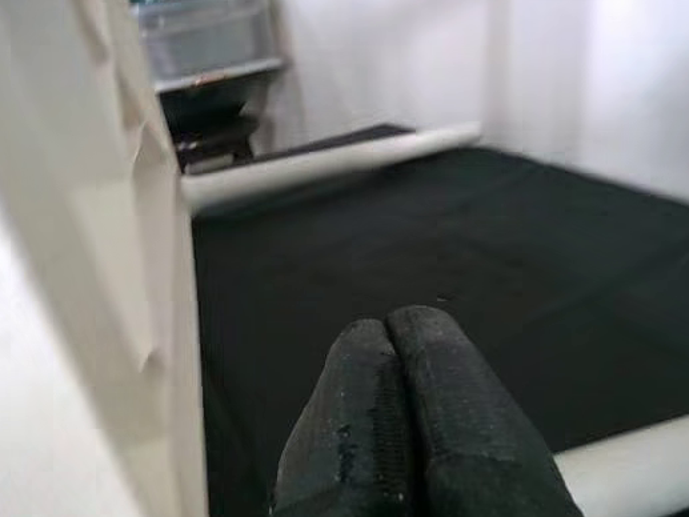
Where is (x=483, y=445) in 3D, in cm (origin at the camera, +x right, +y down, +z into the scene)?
(1.6, 2.1, 6.1)

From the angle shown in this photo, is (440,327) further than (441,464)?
Yes

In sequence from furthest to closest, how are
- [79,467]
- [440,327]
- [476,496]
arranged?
[79,467] > [440,327] > [476,496]

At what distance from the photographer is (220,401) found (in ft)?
1.292

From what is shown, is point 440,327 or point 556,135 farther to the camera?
point 556,135

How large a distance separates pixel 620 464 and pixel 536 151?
635mm

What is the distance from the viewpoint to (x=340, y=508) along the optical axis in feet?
0.187

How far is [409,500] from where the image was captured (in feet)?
0.196

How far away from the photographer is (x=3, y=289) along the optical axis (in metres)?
0.120

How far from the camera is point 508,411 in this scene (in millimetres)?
67

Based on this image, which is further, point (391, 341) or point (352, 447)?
point (391, 341)

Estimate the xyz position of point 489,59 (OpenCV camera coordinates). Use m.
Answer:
(0.218, -0.298, 0.831)

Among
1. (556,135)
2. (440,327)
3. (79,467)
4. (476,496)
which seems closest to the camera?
(476,496)

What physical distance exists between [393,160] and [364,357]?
76.7cm

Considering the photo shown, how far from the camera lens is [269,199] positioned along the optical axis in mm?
790

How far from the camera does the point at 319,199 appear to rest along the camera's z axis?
2.606 feet

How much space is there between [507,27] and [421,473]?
84.0 centimetres

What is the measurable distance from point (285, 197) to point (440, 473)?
2.487 feet

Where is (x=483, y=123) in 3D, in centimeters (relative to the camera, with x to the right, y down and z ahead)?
(22.0, -21.3, 87.4)

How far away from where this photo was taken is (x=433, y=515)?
6.0cm

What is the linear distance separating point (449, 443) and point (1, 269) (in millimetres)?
104

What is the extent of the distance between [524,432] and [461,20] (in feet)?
2.942

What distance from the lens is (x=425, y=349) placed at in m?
0.077
